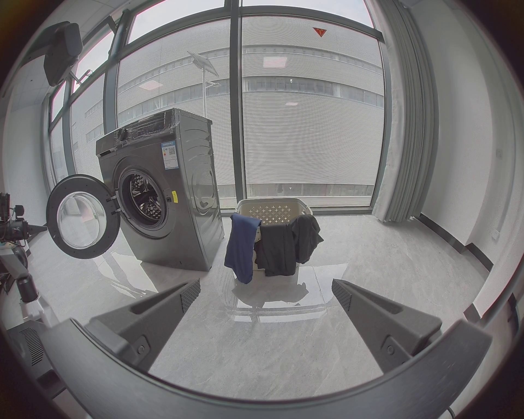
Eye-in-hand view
Input: need width of the black garment near (304, 226)
In centimetres, please. Number only.
Output: 13
Input: the laundry basket near (270, 210) or the black garment near (304, 226) nearer to camera
Output: black garment
Input: So how far away from us is the blue garment near (239, 253) in this picture in centimetres? Number only.
Output: 62
